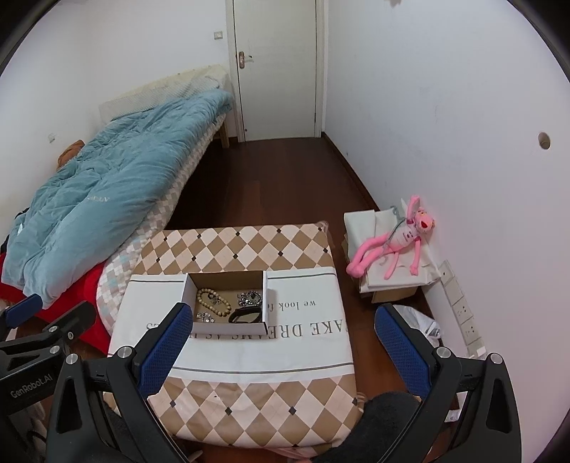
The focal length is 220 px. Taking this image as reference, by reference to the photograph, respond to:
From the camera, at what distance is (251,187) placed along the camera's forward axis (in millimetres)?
1614

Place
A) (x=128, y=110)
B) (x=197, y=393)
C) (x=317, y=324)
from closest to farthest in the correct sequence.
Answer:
(x=197, y=393) < (x=317, y=324) < (x=128, y=110)

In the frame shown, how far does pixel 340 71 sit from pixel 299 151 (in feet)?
2.957

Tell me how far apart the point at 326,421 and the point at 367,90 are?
158.0cm

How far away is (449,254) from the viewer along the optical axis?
0.674m

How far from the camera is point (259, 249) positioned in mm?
595

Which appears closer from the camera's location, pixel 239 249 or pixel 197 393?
pixel 197 393

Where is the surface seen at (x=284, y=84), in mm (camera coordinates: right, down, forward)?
(9, -1608, 1817)

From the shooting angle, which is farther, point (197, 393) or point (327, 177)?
point (327, 177)

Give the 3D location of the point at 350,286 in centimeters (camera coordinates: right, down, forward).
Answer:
(32.4, 21.5, 102.0)

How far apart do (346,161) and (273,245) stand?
1.437 meters

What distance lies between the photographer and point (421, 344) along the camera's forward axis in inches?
2.73

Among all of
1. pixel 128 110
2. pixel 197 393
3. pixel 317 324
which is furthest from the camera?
pixel 128 110

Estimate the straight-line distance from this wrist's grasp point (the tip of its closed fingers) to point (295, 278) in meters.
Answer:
0.405

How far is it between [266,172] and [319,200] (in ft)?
1.834

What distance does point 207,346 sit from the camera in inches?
16.19

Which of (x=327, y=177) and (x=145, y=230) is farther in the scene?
(x=327, y=177)

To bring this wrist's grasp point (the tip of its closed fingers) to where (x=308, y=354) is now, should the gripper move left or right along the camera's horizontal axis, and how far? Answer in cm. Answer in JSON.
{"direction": "right", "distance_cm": 5.0}

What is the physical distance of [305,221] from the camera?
1344mm

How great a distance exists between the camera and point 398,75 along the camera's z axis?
0.731 metres

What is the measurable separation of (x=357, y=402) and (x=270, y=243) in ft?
1.494

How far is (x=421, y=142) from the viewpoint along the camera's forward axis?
73.9 cm

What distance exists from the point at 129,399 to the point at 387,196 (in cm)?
130.8

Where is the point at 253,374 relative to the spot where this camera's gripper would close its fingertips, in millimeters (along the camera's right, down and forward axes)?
(-59, 222, 244)

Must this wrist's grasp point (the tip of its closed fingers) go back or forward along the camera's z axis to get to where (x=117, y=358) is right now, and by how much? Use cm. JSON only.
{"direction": "back", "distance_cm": 7.2}

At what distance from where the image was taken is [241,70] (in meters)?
1.654

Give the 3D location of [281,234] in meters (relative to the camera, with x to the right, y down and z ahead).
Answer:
(-0.006, -0.021, 0.629)
